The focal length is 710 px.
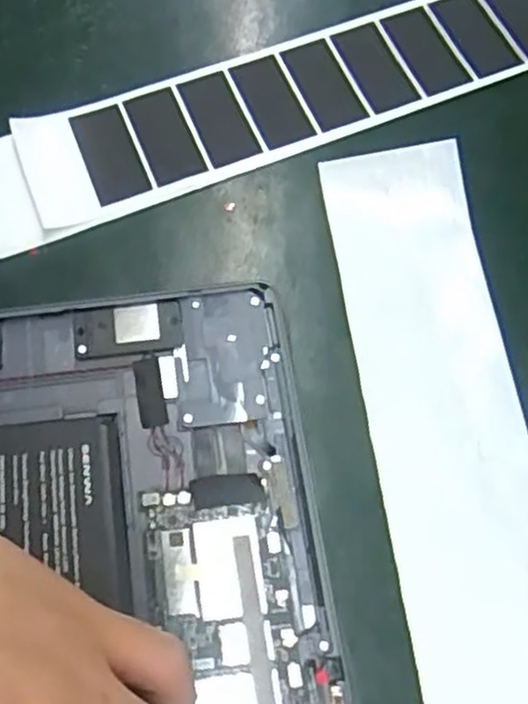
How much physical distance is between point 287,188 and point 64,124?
107 mm

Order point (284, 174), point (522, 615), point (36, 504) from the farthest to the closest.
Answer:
point (284, 174) > point (522, 615) > point (36, 504)

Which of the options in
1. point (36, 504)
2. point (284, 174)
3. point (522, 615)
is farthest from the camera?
point (284, 174)

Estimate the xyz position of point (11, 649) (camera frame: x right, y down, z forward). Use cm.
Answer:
(-6.4, 7.3, 18.1)

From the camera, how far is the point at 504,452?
0.292 metres

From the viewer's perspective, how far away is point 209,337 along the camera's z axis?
261mm

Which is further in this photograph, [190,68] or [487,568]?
[190,68]

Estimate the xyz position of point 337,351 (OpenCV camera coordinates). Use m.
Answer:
(0.028, -0.002, 0.297)

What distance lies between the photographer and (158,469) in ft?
0.824

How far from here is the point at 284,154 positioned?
0.315 m

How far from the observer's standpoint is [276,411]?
26.1cm

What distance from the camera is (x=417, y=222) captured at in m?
0.306

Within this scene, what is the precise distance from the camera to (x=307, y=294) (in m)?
0.300

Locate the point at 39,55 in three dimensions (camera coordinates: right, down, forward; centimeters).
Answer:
(-11.1, -14.7, 32.1)

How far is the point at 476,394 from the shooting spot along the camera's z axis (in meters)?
0.295

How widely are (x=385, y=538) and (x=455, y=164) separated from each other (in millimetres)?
155

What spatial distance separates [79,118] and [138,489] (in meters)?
0.171

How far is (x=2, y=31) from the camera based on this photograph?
1.062 feet

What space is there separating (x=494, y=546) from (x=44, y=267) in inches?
8.03

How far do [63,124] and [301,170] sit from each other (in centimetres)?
11.1

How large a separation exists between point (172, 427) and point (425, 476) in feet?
0.325

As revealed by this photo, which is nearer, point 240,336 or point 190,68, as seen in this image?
point 240,336
